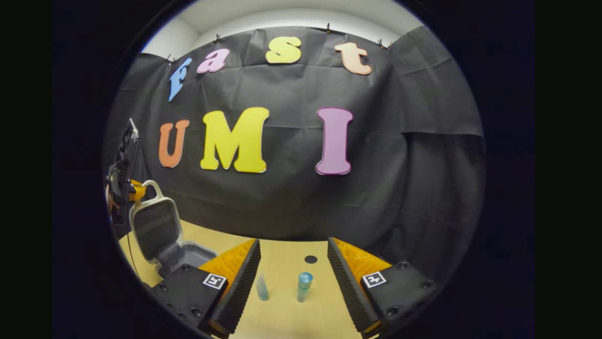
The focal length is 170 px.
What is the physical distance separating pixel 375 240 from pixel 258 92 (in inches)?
43.01

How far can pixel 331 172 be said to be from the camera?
2.393 feet

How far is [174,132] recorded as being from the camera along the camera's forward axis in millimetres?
695

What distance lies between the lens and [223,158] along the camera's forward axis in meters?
0.72

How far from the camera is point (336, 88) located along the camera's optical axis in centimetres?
69.7

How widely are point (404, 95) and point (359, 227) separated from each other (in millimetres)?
893

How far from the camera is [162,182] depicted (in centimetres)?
72.7

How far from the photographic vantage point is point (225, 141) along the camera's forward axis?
71.5 centimetres

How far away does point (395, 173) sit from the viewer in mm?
763

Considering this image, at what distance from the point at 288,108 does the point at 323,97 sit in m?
0.17

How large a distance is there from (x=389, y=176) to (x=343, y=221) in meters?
0.35

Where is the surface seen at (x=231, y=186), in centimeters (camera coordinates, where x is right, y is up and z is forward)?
(-33.8, -8.9, 74.7)

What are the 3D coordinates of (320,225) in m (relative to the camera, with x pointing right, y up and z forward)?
(0.102, -0.315, 0.785)

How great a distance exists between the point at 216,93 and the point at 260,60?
0.30 metres

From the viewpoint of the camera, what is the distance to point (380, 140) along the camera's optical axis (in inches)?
29.53

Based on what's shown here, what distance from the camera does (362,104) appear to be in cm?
70.6

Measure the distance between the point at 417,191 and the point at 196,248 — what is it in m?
1.12

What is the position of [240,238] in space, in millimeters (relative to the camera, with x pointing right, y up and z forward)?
(-318, -406, 762)
